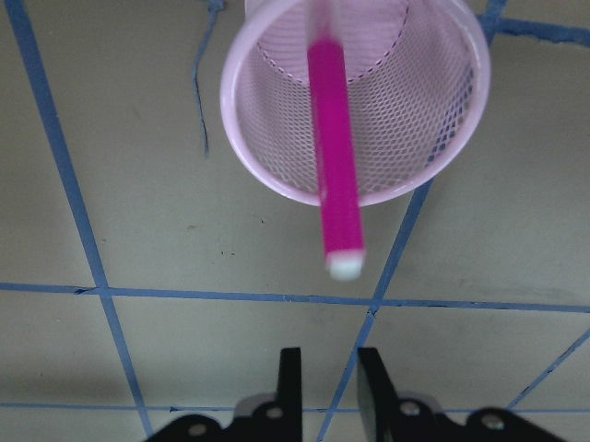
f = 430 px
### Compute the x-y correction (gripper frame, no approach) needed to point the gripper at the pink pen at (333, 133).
Right by 0.002 m, up by 0.090 m.

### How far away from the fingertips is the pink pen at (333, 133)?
0.091 m.

